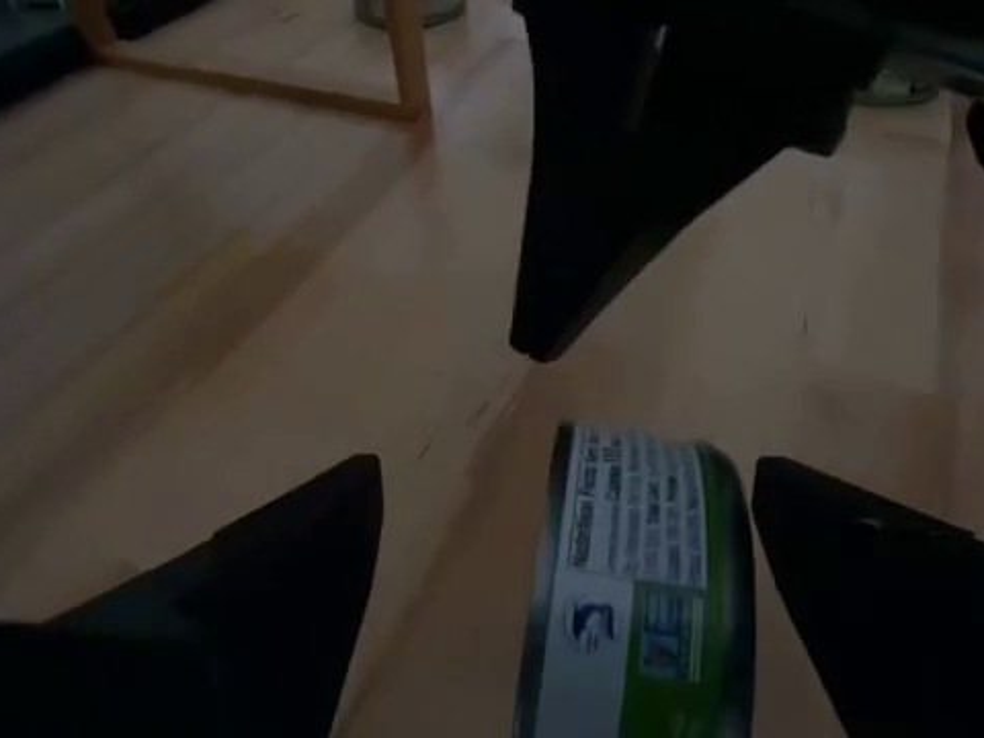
fingertips to the tin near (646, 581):
1.8 centimeters
